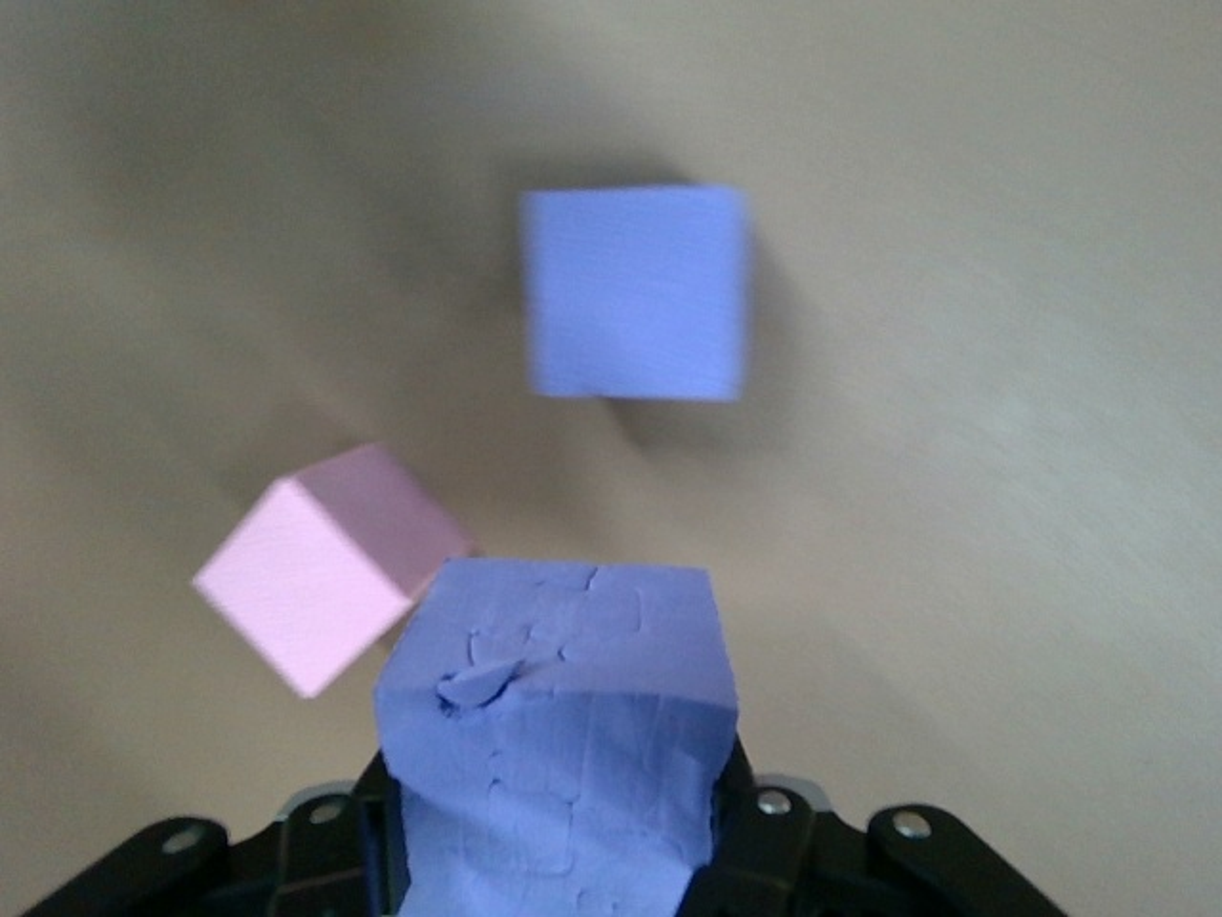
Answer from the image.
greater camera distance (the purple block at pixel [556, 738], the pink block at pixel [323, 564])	the pink block
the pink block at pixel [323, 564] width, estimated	3.3 inches
